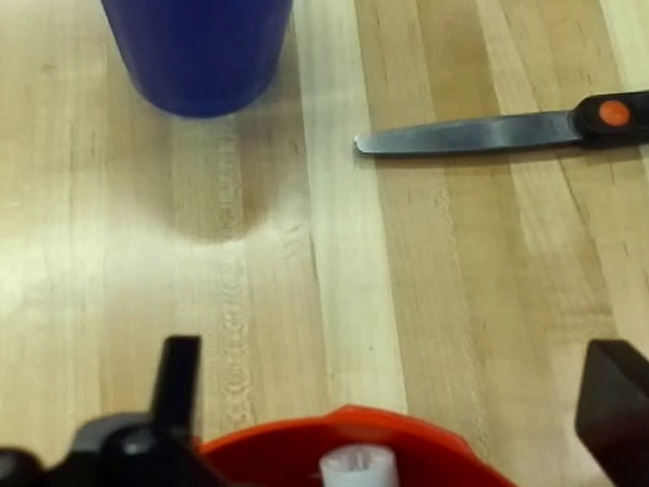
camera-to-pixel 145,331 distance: 29.0 cm
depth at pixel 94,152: 32.1 cm
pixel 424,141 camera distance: 32.3 cm
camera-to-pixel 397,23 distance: 36.0 cm
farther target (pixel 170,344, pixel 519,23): pixel 519,23
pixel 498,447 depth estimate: 28.2 cm
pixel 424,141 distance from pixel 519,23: 8.2 cm
